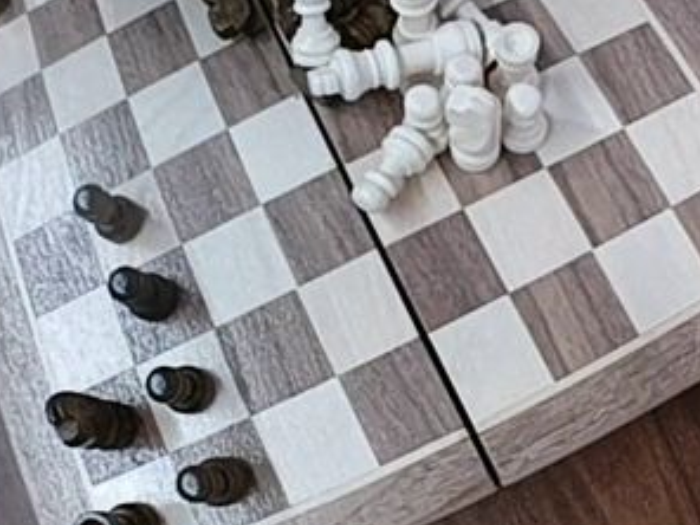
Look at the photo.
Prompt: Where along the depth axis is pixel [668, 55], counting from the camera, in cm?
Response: About 25.2 centimeters

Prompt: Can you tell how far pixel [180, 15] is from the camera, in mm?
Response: About 284 millimeters

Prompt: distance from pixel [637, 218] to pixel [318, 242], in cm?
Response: About 10.1 centimeters

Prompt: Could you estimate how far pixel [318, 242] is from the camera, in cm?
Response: About 25.5 centimeters

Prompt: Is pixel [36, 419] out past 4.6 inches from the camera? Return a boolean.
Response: True

